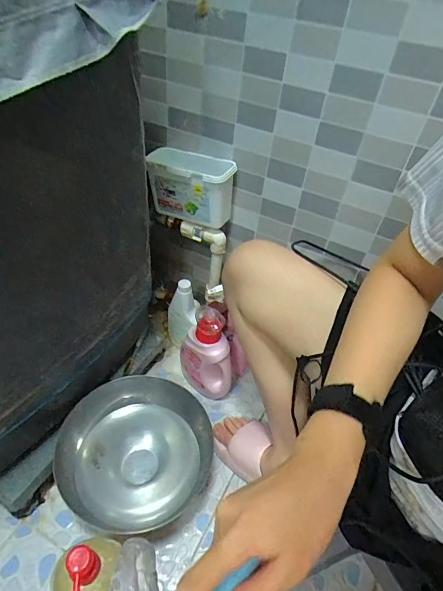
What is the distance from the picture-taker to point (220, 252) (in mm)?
800

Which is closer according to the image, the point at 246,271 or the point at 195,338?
the point at 246,271

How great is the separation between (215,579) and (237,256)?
1.393 feet

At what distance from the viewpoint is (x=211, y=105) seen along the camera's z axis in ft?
2.343

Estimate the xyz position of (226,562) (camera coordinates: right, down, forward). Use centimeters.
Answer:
(0.3, 16.7, 23.2)

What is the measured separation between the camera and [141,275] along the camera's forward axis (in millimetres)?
739

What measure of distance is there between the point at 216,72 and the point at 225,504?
72.0 centimetres

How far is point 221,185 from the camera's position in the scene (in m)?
0.691

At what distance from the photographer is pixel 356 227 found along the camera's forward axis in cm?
68.7

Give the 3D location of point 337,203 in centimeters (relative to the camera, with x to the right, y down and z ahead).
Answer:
(21.2, -16.7, 67.7)

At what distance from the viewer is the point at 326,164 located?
0.649 meters

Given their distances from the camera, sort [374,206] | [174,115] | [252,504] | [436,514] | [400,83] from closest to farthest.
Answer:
[252,504], [436,514], [400,83], [374,206], [174,115]

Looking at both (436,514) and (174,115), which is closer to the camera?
(436,514)

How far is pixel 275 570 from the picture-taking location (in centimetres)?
23.8

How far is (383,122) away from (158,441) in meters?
0.692

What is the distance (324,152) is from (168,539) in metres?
0.738

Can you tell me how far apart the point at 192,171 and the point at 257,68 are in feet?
0.664

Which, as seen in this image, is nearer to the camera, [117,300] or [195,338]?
[117,300]

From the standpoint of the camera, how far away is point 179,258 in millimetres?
935

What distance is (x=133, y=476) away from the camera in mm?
728

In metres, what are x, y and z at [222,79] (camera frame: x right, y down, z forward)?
(0.001, -0.416, 0.717)

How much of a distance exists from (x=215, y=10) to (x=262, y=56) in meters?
0.103

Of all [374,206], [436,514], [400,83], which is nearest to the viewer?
[436,514]
